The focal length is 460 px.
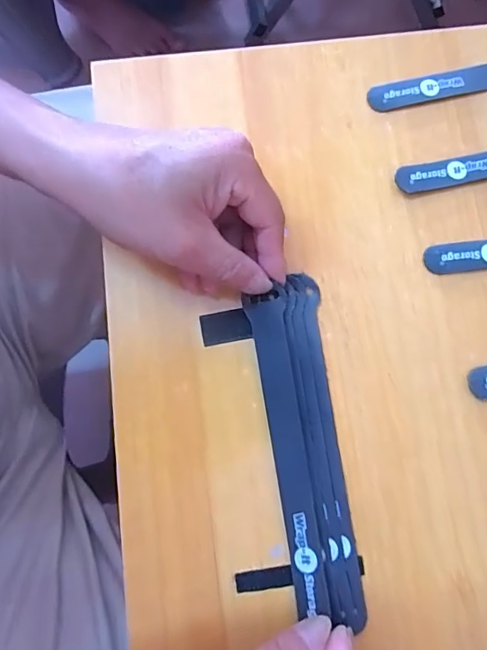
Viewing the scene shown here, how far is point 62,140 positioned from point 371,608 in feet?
0.967

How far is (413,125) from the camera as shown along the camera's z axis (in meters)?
0.292

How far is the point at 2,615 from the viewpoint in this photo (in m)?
0.366

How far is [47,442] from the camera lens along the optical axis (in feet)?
1.432

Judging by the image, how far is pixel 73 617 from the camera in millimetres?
374

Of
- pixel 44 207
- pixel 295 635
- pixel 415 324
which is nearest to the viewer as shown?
pixel 295 635

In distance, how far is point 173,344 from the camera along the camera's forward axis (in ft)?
0.950

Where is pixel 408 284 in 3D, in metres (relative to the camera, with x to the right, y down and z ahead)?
(0.105, -0.026, 0.281)

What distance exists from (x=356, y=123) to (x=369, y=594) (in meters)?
0.287

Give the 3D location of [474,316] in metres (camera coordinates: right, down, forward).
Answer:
(0.147, -0.006, 0.277)

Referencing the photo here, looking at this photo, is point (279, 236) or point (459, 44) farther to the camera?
point (459, 44)

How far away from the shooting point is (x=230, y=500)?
11.28 inches

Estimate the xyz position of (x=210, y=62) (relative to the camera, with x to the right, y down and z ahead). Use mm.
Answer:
(-21, -181, 309)

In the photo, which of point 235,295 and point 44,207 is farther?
point 44,207

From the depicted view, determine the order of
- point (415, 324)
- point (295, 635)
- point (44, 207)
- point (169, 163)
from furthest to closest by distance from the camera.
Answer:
point (44, 207) → point (415, 324) → point (295, 635) → point (169, 163)

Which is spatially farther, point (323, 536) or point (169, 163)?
point (323, 536)

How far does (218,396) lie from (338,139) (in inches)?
7.16

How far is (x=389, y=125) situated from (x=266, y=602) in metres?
0.300

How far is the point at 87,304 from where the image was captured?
1.352 ft

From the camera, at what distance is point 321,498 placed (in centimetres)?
27.2

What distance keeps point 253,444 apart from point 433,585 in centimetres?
12.7

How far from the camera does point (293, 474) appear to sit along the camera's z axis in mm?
274
